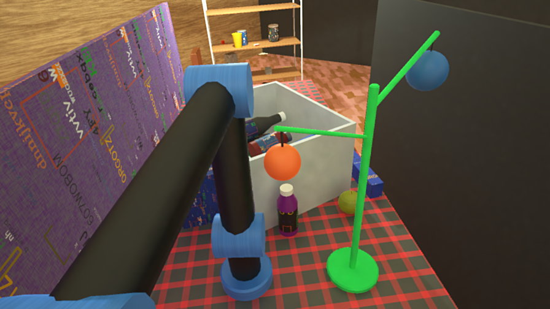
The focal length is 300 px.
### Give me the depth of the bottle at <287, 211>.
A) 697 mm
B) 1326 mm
A

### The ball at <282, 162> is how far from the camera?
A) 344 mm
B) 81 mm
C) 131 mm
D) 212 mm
A

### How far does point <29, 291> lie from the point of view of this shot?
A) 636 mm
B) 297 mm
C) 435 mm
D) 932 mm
C

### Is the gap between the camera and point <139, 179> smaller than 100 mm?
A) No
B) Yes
A

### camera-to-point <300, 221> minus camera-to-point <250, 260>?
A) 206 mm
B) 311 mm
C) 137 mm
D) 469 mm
A

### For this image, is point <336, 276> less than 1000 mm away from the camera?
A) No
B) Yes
B

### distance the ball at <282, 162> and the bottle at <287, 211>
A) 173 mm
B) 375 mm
B

